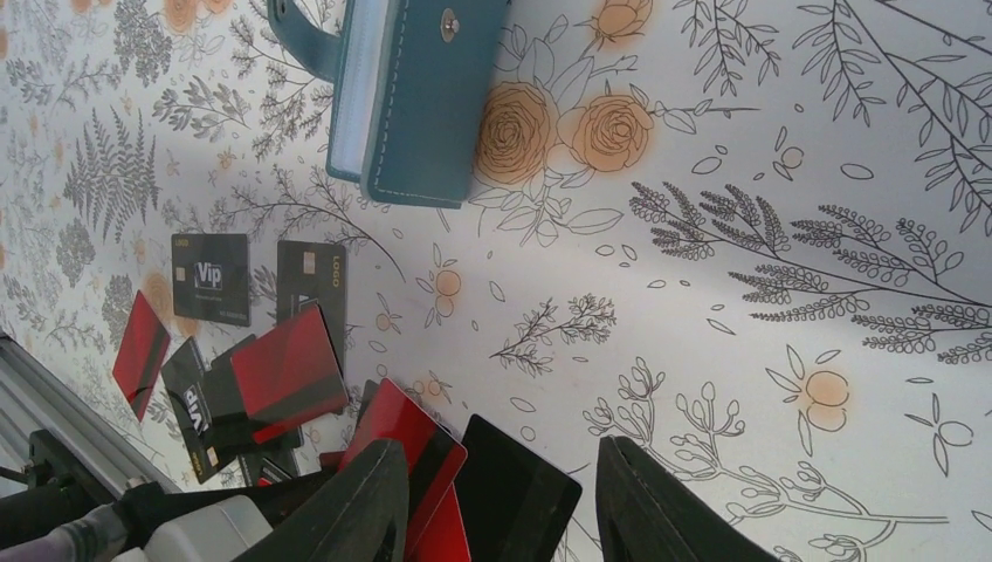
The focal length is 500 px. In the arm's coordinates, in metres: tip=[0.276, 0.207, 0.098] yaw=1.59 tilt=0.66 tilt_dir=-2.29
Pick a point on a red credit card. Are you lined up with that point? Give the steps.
Red credit card: pixel (146, 340)
Where the gripper would land, going straight down: (644, 379)
Error right in the picture ≈ -0.350 m
Error up in the picture ≈ -0.005 m, ignoring height (the point only appears above the landing spot because of the viewpoint)
Picture right, in the arm's axes = (cos(yaw), sin(yaw)) = (cos(1.59), sin(1.59)) = (-0.019, 1.000)
Picture up, in the arm's axes = (-sin(yaw), cos(yaw)) = (-1.000, -0.019)
Move = error right · picture right + error up · picture up = -0.350 · (-0.019, 1.000) + (-0.005) · (-1.000, -0.019) = (0.012, -0.350) m
New position = tip + move = (0.276, 0.207) + (0.012, -0.350) = (0.288, -0.143) m
Distance to move = √(0.012² + (-0.350)²) = 0.350 m
Lined up (within 0.02 m)? 0.350 ≥ 0.02, so no
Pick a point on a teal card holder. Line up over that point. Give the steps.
Teal card holder: pixel (404, 63)
Where the gripper would land, going straight down: (644, 379)
Error right in the picture ≈ -0.055 m
Error up in the picture ≈ 0.100 m
Picture right, in the arm's axes = (cos(yaw), sin(yaw)) = (cos(1.59), sin(1.59)) = (-0.019, 1.000)
Picture up, in the arm's axes = (-sin(yaw), cos(yaw)) = (-1.000, -0.019)
Move = error right · picture right + error up · picture up = -0.055 · (-0.019, 1.000) + 0.100 · (-1.000, -0.019) = (-0.099, -0.057) m
New position = tip + move = (0.276, 0.207) + (-0.099, -0.057) = (0.177, 0.150) m
Distance to move = √((-0.099)² + (-0.057)²) = 0.114 m
Lined up already (within 0.02 m)? 0.114 ≥ 0.02, so no
